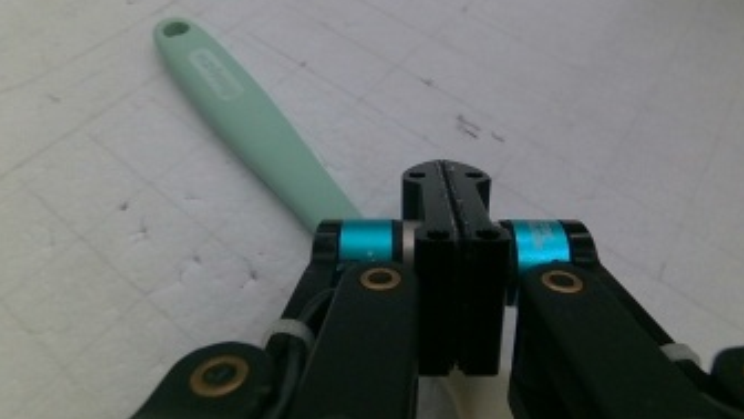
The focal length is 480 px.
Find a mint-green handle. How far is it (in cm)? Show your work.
Location: (233, 103)
Edges: (231, 146), (275, 105)
Size in the image = √((275 - 231)² + (146 - 105)²) = 60 px
Actual size ≈ 1.7 cm
Depth = focal length × actual size / size in the image = 480 × 1.7 / 60 = 13.6 cm
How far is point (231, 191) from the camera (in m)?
0.13
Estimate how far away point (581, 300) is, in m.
0.07
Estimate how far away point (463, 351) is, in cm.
7.6
